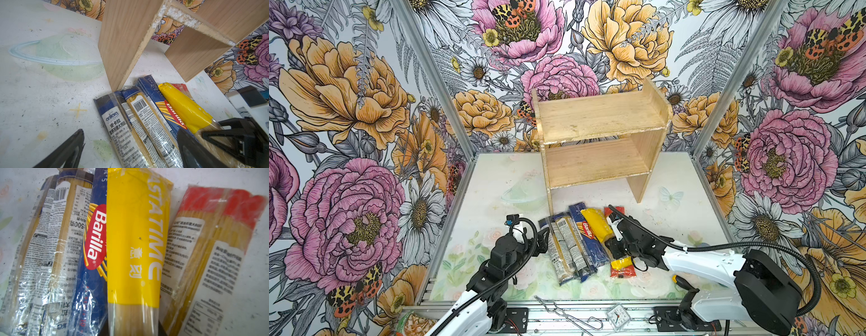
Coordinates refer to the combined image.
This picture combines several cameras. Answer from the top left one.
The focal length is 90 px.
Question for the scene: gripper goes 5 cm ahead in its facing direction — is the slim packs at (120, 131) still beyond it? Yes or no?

yes

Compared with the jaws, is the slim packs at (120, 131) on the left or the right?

left

